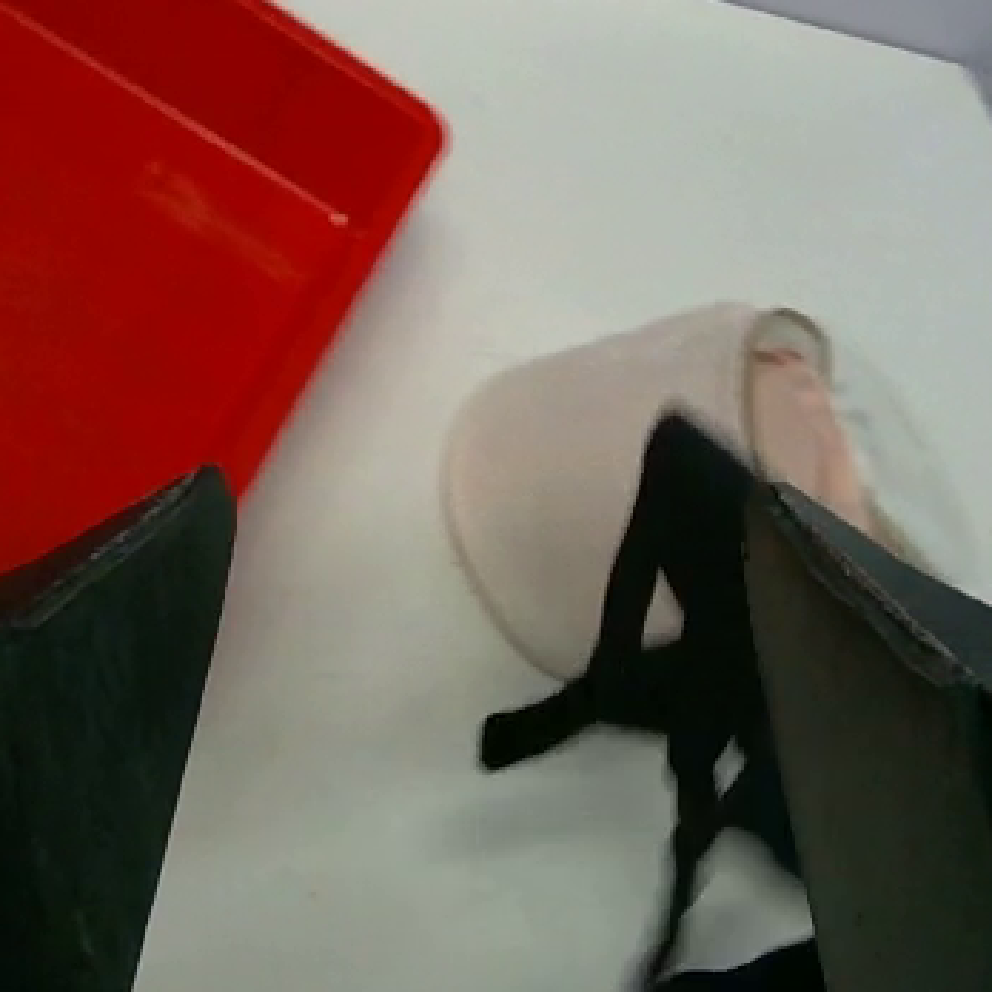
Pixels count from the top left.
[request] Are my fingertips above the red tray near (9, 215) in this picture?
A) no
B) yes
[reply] A
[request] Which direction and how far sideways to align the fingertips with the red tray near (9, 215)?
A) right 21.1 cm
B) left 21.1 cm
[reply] B
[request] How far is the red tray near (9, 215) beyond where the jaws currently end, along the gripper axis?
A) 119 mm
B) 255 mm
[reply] B
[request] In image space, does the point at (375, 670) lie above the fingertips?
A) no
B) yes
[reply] A
